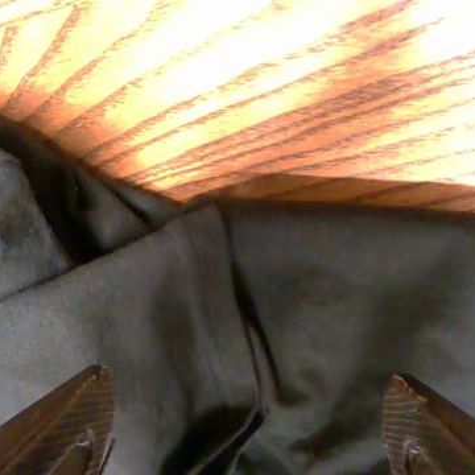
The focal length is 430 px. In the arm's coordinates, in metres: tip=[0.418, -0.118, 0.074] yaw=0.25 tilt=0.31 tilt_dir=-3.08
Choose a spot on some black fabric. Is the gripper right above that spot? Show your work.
Black fabric: at (252, 308)
Spot straight below the gripper: (307, 260)
Error right in the picture ≈ -0.019 m
Error up in the picture ≈ -0.023 m
Picture right, in the arm's axes = (cos(yaw), sin(yaw)) = (cos(0.25), sin(0.25)) = (0.969, 0.247)
Picture up, in the arm's axes = (-sin(yaw), cos(yaw)) = (-0.247, 0.969)
Move = error right × picture right + error up × picture up = -0.019 × (0.969, 0.247) + (-0.023) × (-0.247, 0.969) = (-0.013, -0.027) m
Target = tip + move = (0.418, -0.118) + (-0.013, -0.027) = (0.405, -0.145) m
Length of the move = √((-0.013)² + (-0.027)²) = 0.030 m
Lined up (within 0.02 m)? 0.030 ≥ 0.02, so no
